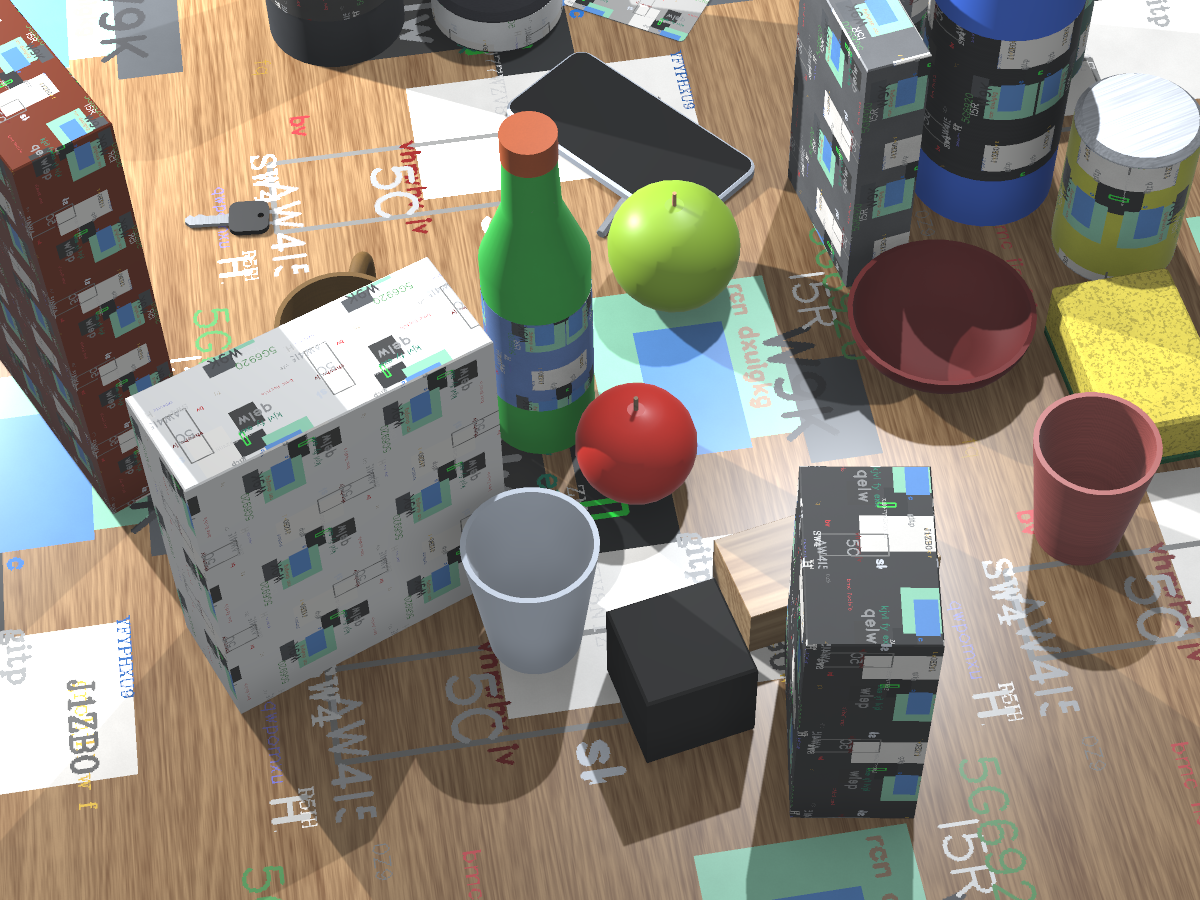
The bottle near (537,293) — depth?
[1] 1.32 metres [2] 0.90 metres
1

i need the depth for the box near (324,479)
[1] 0.29 metres [2] 0.59 metres [3] 1.23 metres [4] 2.54 metres
3

I'd like to know the distance between the box near (324,479) and the block near (681,670).
[1] 0.05 metres [2] 0.10 metres [3] 0.21 metres [4] 0.02 metres
3

Depth of the spot at (135,186) from the viewer?
[1] 0.41 metres [2] 1.56 metres [3] 0.80 metres
2

Tell me the distance from the viewpoint to the block near (681,670).
[1] 0.74 metres [2] 1.28 metres
2

How do the can near (1126,176) and the spot at (799,657) compare, which is closer to the camera?
[1] the can near (1126,176) [2] the spot at (799,657)
2

Check which of the spot at (928,717) and the spot at (493,140) is farther from the camera.
[1] the spot at (928,717) [2] the spot at (493,140)
2

